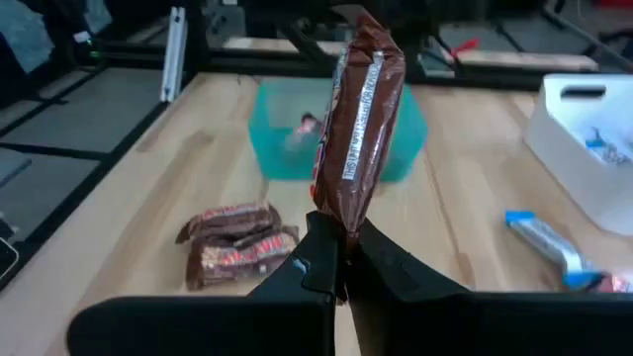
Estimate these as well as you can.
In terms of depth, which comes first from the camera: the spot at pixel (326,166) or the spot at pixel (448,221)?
Should be the spot at pixel (326,166).
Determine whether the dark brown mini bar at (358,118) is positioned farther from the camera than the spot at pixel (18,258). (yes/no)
no
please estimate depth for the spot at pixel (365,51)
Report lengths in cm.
Depth: 9.7 centimetres.
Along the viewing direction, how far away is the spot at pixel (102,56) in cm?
Roughly 59.5 centimetres from the viewpoint.
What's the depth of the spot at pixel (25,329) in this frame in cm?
It's roughly 23.3 centimetres from the lens.
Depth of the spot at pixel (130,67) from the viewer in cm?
The camera is 60.0 centimetres from the spot at pixel (130,67).
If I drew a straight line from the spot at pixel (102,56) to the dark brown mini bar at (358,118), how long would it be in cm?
My estimate is 68.0 centimetres.
